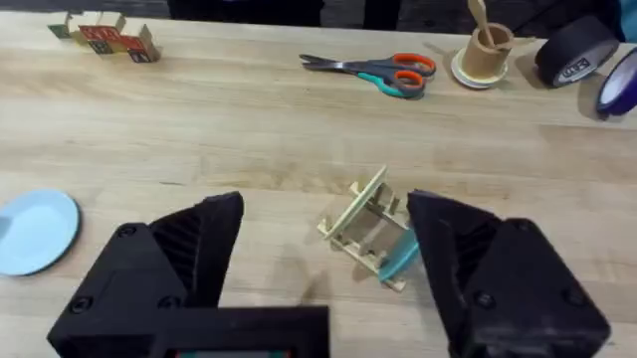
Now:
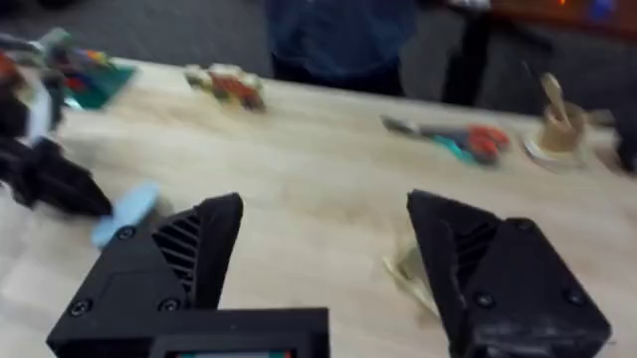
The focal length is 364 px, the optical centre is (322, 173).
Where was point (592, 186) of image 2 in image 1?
[514, 106]
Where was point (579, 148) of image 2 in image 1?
[502, 68]
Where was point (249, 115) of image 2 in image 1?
[144, 72]
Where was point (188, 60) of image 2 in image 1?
out of view
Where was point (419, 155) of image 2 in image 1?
[344, 96]
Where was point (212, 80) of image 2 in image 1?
[88, 34]
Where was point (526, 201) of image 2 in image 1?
[453, 134]
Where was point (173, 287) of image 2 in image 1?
on the gripper
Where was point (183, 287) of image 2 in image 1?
on the gripper
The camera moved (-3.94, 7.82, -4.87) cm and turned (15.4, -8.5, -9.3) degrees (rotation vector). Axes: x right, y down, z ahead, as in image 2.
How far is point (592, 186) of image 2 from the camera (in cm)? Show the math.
Same point in image 1: (514, 106)
Lens distortion: small
Corrected for the turn = (514, 106) rotated by (-15.4, 8.5, 9.3) degrees = (590, 242)
Parallax in y = 242 − 186 = 56 px
Pixels from centre = 242 − 173 = 69 px
Depth = (focal length × move down − pixels from centre × move ahead) / parallax = (364 × 7.82 − 69 × (-4.87)) / 56 = (2846.48 − (-336.03)) / 56 = 3182.51 / 56 = 56.8 cm
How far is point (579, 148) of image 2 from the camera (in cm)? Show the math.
Same point in image 1: (502, 68)
Lens distortion: small
Corrected for the turn = (502, 68) rotated by (-15.4, 8.5, 9.3) degrees = (576, 200)
Parallax in y = 200 − 148 = 52 px
Pixels from centre = 200 − 173 = 27 px
Depth = (focal length × move down − pixels from centre × move ahead) / parallax = (364 × 7.82 − 27 × (-4.87)) / 52 = (2846.48 − (-131.49)) / 52 = 2977.97 / 52 = 57.3 cm
